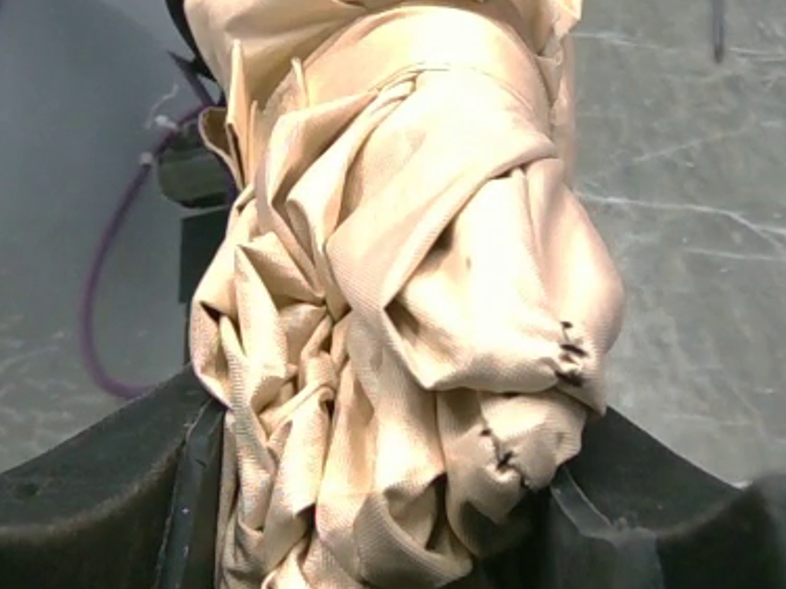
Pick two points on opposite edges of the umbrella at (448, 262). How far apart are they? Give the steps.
Physical span ≈ 5.0 cm
Endpoints: (202, 281), (605, 250)
Span in the image = sqrt((605 - 202)^2 + (281 - 250)^2) = 404 px
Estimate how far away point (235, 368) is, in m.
0.10
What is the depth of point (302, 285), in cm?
10.8
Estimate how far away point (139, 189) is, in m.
0.64
